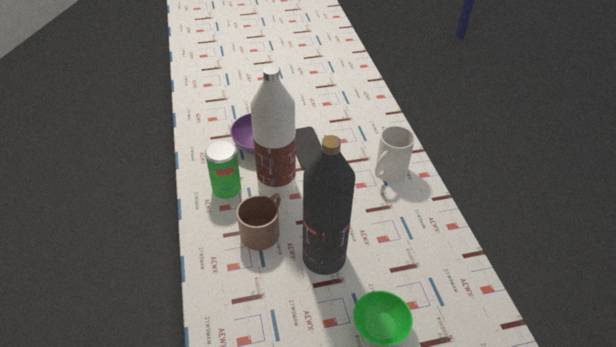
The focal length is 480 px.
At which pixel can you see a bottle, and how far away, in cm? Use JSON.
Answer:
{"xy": [327, 208], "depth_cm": 78.8}

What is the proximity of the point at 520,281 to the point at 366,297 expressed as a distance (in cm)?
137.1

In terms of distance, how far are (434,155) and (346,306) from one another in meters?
1.754

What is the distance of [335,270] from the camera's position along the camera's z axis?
931 mm

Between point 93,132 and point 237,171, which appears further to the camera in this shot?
point 93,132

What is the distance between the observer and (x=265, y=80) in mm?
879

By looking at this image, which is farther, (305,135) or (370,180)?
(305,135)

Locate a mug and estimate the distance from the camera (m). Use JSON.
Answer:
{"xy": [394, 156], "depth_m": 1.048}

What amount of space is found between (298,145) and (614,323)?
1533 millimetres

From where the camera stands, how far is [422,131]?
2.630 metres

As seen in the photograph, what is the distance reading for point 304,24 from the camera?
161.5 centimetres

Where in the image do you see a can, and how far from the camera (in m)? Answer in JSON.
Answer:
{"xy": [223, 169], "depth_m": 0.994}

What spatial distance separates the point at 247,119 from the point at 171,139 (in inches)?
58.32

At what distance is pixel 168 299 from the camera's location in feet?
6.229

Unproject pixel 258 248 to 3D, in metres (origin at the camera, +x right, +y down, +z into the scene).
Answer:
(-0.100, 0.153, 0.967)

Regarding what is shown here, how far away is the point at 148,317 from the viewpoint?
6.057 feet

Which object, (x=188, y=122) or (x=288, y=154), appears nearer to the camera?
(x=288, y=154)

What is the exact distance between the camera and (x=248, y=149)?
3.656 ft

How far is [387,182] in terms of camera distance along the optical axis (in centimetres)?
110.8

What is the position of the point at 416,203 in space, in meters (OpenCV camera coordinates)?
(0.243, 0.067, 1.064)
